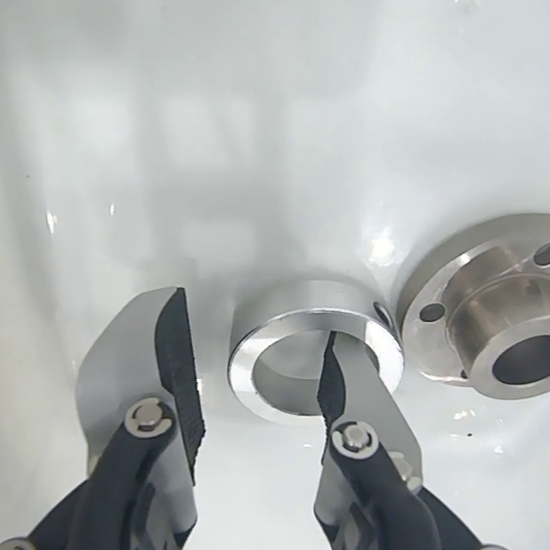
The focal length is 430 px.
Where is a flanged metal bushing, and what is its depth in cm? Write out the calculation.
Position in the image: (503, 311)
Opposite edges: (478, 391), (532, 214)
Span in the image = sqrt((532 - 478)**2 + (391 - 214)**2) = 185 px
Actual span ~ 4.6 cm
Depth = focal length * actual span / span in the image = 430 * 4.6 / 185 = 10.7 cm
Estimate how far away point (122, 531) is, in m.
0.070
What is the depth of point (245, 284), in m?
0.117
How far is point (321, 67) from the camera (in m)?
0.082
